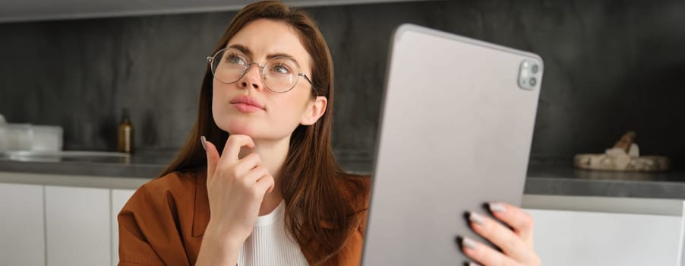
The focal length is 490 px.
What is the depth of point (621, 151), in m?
1.48
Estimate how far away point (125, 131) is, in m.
2.04
